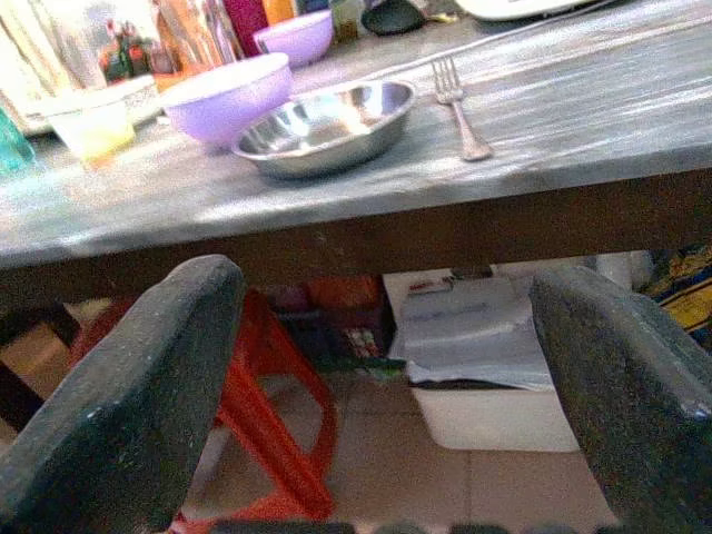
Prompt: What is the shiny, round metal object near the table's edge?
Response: A metal bowl

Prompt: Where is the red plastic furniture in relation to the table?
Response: Under the table

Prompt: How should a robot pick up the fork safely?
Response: Grip it gently by the handle, keeping clear of the tines.

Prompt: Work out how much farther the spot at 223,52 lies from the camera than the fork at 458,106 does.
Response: 0.366 m

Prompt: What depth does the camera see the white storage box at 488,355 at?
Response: 0.717 m

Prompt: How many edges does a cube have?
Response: Twelve

